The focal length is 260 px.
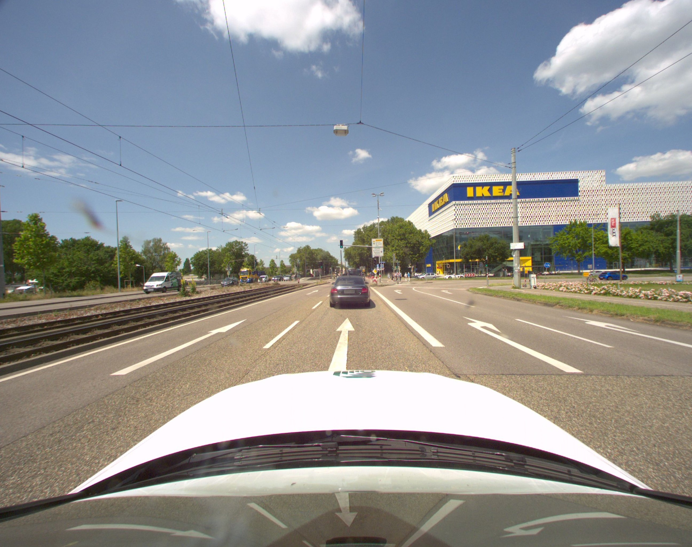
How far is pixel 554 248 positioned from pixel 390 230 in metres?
43.4

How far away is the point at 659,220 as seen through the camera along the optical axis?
67.4 meters

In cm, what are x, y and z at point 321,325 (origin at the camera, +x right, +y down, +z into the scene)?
(-88, 155, 758)

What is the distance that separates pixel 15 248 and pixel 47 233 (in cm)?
257

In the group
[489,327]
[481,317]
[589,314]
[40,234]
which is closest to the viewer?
[489,327]

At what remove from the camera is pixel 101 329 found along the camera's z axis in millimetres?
8714

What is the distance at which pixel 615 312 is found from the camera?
8685 millimetres

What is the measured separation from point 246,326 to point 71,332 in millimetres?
5353

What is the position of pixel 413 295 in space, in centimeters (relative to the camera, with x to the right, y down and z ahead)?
(420, 154, 1728)

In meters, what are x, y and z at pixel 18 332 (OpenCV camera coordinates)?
(-11.06, 2.01, 8.62)

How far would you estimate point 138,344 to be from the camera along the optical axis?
5931 mm

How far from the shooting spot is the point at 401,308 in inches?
427

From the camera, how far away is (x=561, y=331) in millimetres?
6472

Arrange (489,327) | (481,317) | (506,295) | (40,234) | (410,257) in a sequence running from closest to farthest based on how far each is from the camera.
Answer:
(489,327) < (481,317) < (506,295) < (40,234) < (410,257)

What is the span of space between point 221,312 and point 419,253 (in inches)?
2756

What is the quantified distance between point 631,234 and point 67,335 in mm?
97251

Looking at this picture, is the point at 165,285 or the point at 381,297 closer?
the point at 381,297

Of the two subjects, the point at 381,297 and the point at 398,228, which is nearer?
the point at 381,297

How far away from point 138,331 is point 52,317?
22.0 feet

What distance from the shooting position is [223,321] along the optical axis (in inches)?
342

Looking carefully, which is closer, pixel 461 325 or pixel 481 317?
pixel 461 325

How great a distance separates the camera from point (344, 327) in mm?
7339

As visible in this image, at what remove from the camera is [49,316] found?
11.0 m
